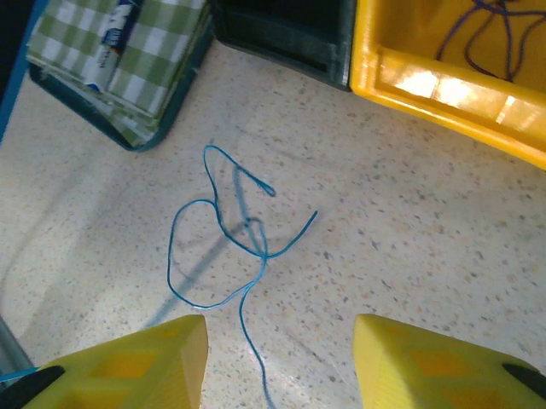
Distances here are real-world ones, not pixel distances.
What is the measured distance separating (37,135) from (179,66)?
0.903 ft

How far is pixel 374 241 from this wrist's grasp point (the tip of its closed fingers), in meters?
0.122

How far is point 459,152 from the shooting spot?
183 mm

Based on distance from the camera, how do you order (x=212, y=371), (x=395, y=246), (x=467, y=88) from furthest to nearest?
(x=212, y=371), (x=395, y=246), (x=467, y=88)

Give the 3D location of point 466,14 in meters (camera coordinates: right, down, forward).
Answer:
(0.108, -0.110, 0.186)

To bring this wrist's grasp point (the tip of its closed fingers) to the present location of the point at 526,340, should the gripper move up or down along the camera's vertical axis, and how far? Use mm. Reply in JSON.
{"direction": "down", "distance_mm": 29}

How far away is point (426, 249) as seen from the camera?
18.5cm

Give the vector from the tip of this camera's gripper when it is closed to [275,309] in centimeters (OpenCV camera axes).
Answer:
(0.0, 3.4, 13.2)

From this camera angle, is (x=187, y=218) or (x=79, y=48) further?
(x=79, y=48)

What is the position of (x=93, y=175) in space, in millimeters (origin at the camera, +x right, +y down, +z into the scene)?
(-193, -35, 355)

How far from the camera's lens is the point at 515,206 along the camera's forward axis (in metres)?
0.167

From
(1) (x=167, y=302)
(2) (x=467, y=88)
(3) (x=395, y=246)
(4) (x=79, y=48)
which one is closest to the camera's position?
(2) (x=467, y=88)

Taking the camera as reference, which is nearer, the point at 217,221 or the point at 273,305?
the point at 273,305

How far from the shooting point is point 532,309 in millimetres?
158

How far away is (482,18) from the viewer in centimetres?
18.2

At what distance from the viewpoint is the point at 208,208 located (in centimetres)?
26.8

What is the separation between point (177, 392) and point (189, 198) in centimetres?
22.1

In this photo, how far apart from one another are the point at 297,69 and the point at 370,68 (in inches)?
2.15

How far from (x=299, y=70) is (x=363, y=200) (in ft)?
0.296

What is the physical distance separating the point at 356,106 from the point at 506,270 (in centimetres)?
12.7

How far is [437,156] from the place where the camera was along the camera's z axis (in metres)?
0.189

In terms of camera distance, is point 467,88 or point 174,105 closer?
point 467,88

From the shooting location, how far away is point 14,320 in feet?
1.283

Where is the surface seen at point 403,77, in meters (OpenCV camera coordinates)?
(0.063, -0.063, 0.161)

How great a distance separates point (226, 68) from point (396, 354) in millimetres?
267

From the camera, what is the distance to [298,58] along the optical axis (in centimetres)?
20.4

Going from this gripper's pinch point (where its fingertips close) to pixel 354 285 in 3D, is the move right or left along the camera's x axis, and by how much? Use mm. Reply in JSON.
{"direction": "right", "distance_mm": 47}
